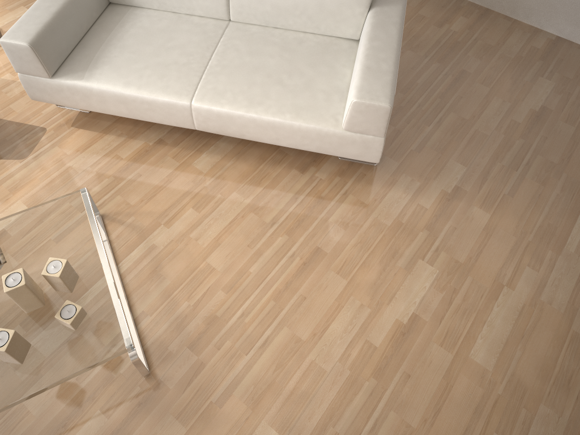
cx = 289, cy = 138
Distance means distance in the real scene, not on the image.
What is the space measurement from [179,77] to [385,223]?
117 cm

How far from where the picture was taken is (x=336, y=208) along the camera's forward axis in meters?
2.34

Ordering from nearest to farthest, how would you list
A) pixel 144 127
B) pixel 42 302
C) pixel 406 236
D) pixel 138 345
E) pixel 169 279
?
pixel 42 302 < pixel 138 345 < pixel 169 279 < pixel 406 236 < pixel 144 127

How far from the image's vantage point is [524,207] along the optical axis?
2357 millimetres

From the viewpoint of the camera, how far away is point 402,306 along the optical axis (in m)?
2.04

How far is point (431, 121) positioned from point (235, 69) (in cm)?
111

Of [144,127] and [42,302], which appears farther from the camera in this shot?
[144,127]

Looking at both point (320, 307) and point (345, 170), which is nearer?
point (320, 307)

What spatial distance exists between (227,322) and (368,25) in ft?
4.74

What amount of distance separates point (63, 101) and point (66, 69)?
17cm

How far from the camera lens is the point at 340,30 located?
2.50 metres

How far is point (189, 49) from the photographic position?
245 centimetres

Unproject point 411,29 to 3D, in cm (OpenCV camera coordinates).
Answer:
(79, -71, 323)

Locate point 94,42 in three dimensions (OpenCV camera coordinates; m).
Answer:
(-0.98, -0.48, 2.49)

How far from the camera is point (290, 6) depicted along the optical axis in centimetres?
247

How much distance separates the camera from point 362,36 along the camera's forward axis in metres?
2.33

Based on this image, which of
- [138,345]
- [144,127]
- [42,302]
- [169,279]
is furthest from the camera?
[144,127]

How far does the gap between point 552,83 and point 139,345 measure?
260 cm

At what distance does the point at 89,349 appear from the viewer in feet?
5.50

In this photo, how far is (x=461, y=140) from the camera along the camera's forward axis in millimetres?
2620

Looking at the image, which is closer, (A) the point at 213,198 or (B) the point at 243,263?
(B) the point at 243,263

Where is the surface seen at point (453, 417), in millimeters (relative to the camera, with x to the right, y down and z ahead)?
(586, 1001, 1780)

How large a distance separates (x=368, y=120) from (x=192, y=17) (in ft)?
3.81
